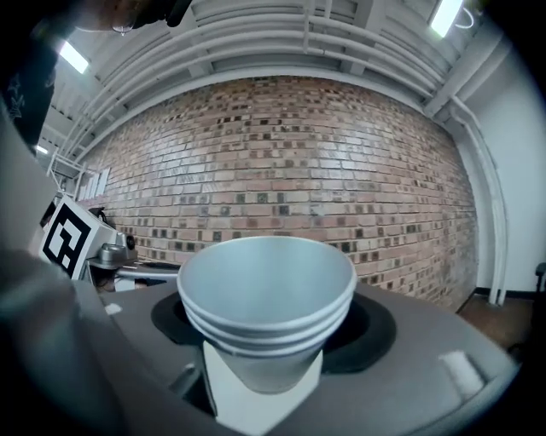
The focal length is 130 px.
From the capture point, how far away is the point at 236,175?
1.951ft

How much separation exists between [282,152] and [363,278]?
0.73 meters

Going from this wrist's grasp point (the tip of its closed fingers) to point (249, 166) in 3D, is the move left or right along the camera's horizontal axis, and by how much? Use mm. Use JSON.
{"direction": "left", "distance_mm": 98}

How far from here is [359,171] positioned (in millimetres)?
581

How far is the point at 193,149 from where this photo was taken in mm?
638

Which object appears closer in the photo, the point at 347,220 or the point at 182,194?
the point at 347,220

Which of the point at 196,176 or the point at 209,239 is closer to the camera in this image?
the point at 209,239

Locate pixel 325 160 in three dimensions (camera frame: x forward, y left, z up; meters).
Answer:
(0.594, -0.271, 0.268)

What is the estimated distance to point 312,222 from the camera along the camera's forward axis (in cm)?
54.5

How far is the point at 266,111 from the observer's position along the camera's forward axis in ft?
2.19

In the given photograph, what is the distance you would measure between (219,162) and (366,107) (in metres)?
1.11

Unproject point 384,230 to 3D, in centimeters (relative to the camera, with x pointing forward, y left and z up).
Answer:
(52.3, -56.5, -8.3)

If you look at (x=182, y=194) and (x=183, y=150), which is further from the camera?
(x=183, y=150)

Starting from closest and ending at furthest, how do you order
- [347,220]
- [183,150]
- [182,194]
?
[347,220] → [182,194] → [183,150]

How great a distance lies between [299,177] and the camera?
0.58 metres

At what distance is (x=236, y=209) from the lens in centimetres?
56.6

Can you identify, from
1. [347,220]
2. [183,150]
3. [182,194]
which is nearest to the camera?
[347,220]

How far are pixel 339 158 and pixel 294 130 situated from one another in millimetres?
287

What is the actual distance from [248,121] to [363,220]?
82.0 cm

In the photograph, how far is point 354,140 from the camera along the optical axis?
0.61 metres

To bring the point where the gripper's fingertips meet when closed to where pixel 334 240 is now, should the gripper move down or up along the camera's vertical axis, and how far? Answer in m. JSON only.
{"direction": "down", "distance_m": 0.065}

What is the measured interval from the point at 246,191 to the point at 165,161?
58.2 centimetres

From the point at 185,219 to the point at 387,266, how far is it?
1.03 m

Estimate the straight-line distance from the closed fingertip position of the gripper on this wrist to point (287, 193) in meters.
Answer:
0.49

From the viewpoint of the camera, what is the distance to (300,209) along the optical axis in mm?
556

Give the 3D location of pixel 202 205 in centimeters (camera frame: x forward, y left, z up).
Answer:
(57.5, 32.8, 3.9)

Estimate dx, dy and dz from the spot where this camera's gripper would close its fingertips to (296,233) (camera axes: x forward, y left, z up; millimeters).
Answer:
(432, -113, -32)
